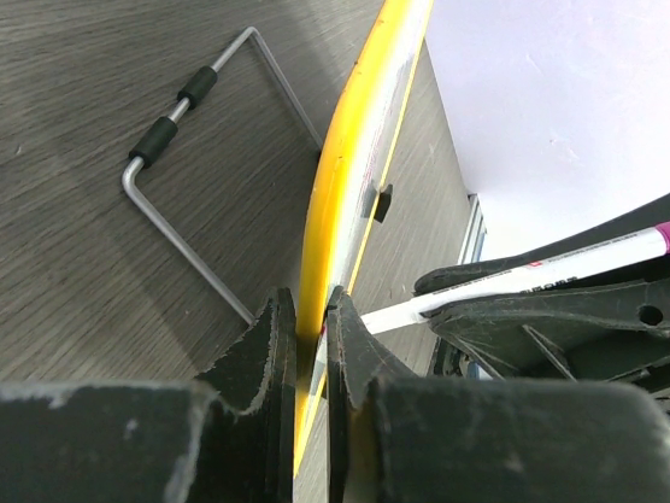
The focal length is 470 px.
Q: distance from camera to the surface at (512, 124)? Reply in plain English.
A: The camera's distance to the surface at (512, 124) comes out to 727 millimeters.
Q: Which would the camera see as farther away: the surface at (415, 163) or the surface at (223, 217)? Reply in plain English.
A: Of the surface at (415, 163) and the surface at (223, 217), the more distant from the viewpoint is the surface at (415, 163).
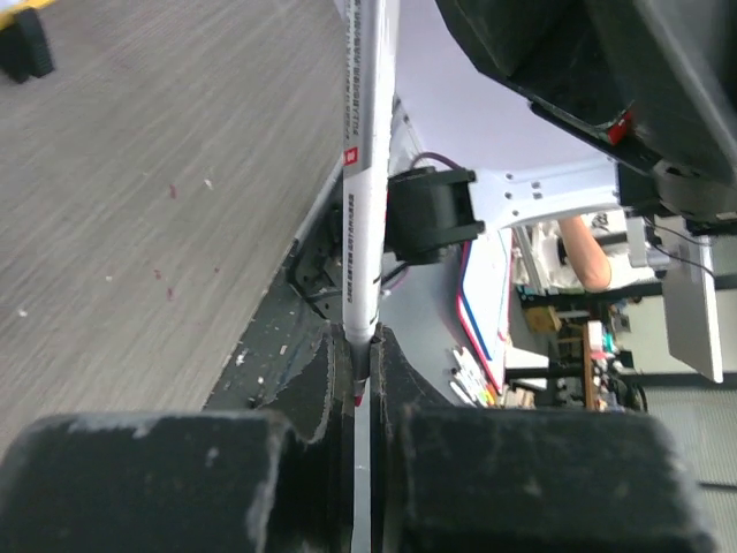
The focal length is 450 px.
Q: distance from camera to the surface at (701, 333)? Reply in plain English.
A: The camera's distance to the surface at (701, 333) comes out to 837 millimeters.
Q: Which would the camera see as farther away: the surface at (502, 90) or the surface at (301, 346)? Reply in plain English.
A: Of the surface at (502, 90) and the surface at (301, 346), the more distant from the viewpoint is the surface at (502, 90).
